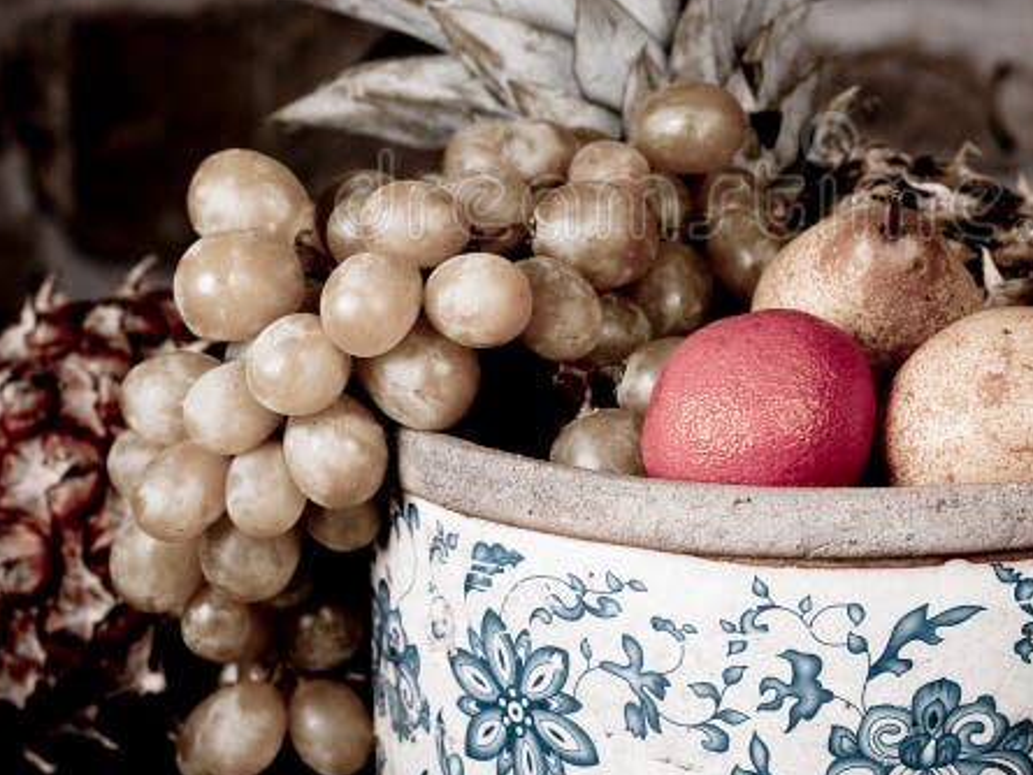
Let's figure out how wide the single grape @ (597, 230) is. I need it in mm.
27 millimetres.
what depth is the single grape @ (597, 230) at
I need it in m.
0.687 metres.
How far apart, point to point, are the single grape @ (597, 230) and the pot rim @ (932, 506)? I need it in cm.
15.4 centimetres.
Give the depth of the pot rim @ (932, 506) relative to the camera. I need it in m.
0.574 metres.
